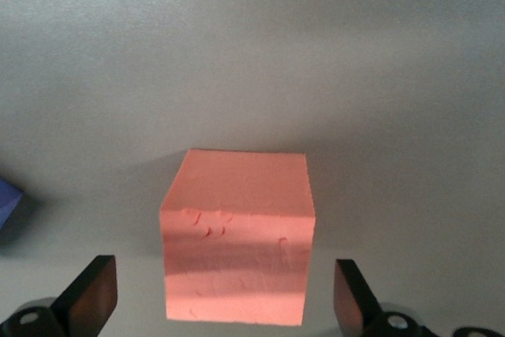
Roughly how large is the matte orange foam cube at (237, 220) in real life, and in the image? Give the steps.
Physical size ≈ 8.0 cm
Edge pixels: (233, 321), (240, 152)
Size in the image = √((240 − 233)² + (321 − 152)²) = 169 px
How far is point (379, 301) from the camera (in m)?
0.236
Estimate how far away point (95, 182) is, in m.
0.213
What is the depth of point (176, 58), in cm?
18.3
